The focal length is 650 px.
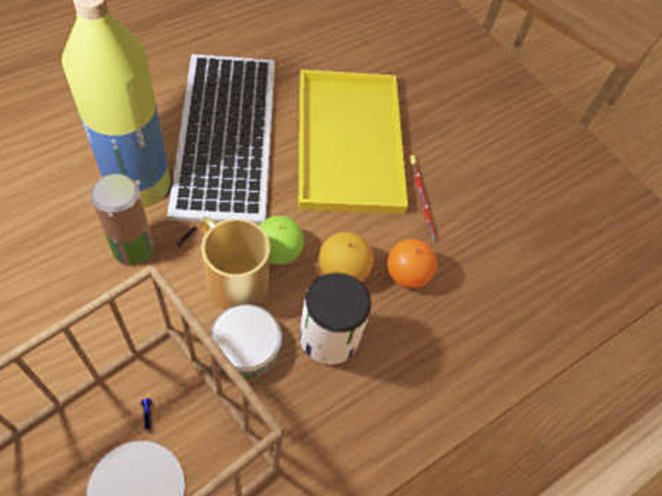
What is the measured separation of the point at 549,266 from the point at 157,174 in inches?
21.43

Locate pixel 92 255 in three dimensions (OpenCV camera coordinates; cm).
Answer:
(-30.9, 0.9, 83.2)

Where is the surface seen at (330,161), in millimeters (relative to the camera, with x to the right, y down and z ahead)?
(-1, -126, 943)

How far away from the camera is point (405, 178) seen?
3.101ft

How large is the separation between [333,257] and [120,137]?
289mm

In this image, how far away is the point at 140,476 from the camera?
2.301ft

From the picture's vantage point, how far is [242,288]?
0.76 metres

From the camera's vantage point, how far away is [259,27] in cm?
107.0

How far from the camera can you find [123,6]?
41.84 inches

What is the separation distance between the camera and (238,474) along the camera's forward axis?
22.68 inches

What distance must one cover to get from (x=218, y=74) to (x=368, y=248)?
1.273 ft

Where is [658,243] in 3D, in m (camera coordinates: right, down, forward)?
(0.470, -0.006, 0.934)

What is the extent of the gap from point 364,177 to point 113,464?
500 millimetres

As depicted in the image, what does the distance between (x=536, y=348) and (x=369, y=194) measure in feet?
1.00

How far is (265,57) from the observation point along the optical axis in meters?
1.04

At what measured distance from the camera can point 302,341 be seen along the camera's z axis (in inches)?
30.92

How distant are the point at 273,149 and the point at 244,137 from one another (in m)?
0.05

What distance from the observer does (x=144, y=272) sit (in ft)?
2.12
